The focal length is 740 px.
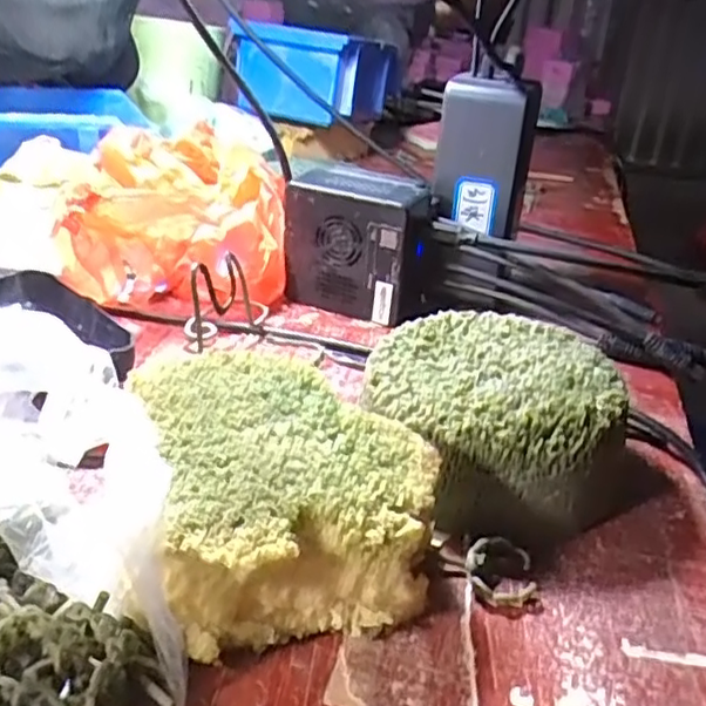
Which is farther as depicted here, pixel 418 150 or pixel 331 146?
pixel 418 150

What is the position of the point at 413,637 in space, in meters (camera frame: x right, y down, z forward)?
(0.019, 0.088, 0.230)

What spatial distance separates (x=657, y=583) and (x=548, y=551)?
38 mm

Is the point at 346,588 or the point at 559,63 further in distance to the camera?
the point at 559,63

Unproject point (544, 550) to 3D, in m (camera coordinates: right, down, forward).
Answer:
(0.069, 0.071, 0.269)

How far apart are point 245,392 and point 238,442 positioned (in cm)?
2.6

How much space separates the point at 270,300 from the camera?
43.4 cm

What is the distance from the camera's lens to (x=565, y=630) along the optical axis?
23.7 centimetres

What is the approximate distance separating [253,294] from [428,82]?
0.813 metres

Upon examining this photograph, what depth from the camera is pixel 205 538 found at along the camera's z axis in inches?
7.93

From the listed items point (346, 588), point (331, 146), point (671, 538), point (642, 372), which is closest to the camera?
point (346, 588)

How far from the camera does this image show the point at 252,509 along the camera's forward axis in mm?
212

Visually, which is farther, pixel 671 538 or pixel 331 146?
pixel 331 146

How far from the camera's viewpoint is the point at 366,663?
0.723 ft

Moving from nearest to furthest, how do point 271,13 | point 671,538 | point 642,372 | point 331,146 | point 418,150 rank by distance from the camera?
point 671,538
point 642,372
point 331,146
point 418,150
point 271,13

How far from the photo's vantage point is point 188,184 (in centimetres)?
48.9

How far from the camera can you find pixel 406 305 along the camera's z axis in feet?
1.545

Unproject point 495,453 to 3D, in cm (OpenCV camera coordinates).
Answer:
(5.0, 3.5, 26.2)

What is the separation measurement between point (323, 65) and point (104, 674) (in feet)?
1.971

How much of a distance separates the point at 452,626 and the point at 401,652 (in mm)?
20

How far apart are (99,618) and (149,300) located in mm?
266

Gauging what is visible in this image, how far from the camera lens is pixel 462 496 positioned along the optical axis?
0.266 meters

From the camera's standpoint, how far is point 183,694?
20.1 centimetres
